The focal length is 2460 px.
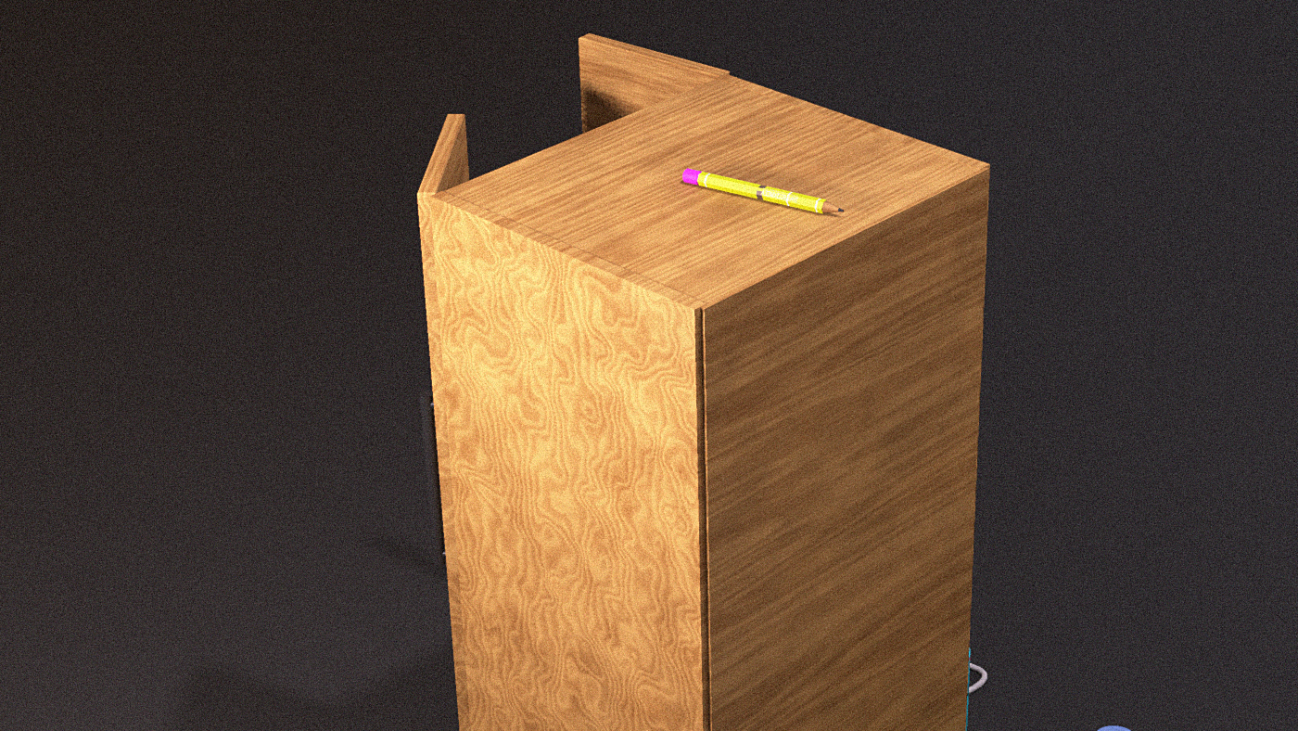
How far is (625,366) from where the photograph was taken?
1.731 metres

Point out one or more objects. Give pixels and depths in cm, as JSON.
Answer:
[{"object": "pencil", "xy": [759, 191], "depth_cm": 180.0}]

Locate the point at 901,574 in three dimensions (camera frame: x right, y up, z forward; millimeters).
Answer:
(199, -165, 1941)

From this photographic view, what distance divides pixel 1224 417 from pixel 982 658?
22.07 inches

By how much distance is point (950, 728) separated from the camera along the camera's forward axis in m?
2.075

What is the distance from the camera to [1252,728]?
229.3 centimetres

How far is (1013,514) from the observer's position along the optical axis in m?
2.630

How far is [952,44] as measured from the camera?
3.829 meters

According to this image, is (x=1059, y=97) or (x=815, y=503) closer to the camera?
(x=815, y=503)

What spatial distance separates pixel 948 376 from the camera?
6.219 ft

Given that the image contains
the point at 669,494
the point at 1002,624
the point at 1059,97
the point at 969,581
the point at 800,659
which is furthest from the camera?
the point at 1059,97

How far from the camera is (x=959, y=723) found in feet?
6.831

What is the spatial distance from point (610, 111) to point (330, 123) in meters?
1.571

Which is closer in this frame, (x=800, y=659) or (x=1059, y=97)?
(x=800, y=659)

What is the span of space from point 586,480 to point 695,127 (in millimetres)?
305

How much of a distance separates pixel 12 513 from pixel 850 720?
1.130m

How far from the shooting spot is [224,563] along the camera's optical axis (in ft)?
8.488

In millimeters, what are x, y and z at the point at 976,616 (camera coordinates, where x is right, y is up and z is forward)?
(328, -251, 2465)
